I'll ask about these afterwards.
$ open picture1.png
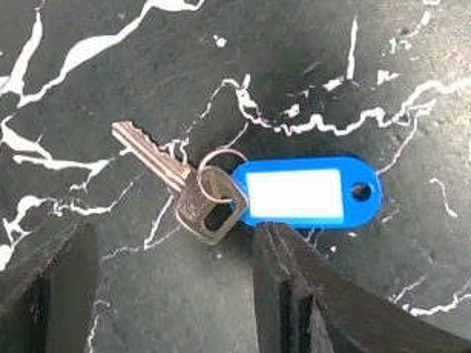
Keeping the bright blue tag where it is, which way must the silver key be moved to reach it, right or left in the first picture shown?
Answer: right
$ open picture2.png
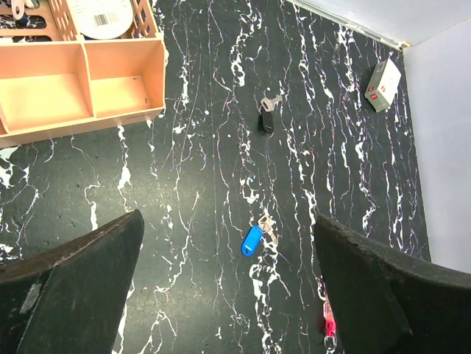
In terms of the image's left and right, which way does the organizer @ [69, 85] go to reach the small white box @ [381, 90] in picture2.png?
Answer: right
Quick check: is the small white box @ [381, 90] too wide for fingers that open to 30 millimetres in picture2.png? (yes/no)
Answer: yes
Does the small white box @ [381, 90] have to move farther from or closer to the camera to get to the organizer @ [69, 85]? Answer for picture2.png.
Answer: closer
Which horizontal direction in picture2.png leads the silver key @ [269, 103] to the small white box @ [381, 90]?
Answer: right
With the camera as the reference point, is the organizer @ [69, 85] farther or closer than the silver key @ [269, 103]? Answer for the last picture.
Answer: closer
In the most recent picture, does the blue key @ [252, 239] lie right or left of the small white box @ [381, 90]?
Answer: left
